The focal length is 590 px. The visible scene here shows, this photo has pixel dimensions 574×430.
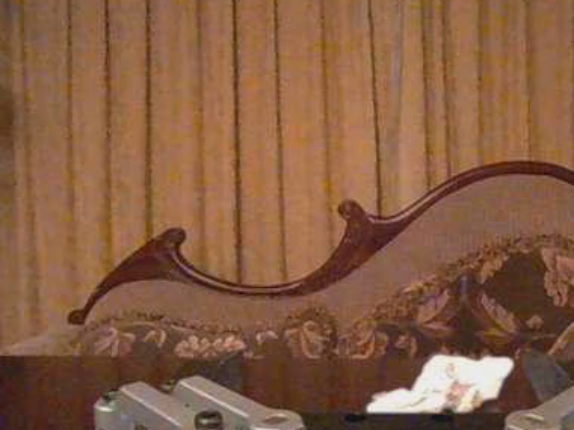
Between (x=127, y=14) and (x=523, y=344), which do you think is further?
(x=127, y=14)

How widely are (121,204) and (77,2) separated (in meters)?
0.84

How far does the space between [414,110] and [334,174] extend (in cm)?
39.9

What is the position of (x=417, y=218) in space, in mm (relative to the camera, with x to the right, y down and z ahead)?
(400, 10, 1774)

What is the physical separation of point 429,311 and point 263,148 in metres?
1.14

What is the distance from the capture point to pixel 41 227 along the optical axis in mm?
2580

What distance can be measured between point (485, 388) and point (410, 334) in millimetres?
1042

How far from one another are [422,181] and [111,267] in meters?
1.32

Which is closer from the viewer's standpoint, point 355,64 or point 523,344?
point 523,344

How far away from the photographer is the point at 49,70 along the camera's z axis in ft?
8.36

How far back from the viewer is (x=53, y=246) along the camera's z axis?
2577mm

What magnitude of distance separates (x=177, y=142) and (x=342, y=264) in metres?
0.98

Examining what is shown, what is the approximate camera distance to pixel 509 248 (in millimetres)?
1471

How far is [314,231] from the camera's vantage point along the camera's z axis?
2.38m

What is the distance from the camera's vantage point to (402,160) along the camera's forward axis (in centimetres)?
227.8

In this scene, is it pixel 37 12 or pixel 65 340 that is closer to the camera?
pixel 65 340

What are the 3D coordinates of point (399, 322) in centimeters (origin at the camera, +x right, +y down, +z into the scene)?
(29.3, 27.9, 150.5)

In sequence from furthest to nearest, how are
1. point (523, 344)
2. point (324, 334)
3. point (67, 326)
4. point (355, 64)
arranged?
point (355, 64) > point (67, 326) > point (324, 334) > point (523, 344)

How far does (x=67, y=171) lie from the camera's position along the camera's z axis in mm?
2553

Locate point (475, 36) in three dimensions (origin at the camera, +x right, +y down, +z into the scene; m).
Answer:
(0.728, -0.691, 2.228)

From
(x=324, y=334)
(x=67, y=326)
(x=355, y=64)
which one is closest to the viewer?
(x=324, y=334)

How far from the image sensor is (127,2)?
2.48 m

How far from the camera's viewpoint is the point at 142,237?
2498mm
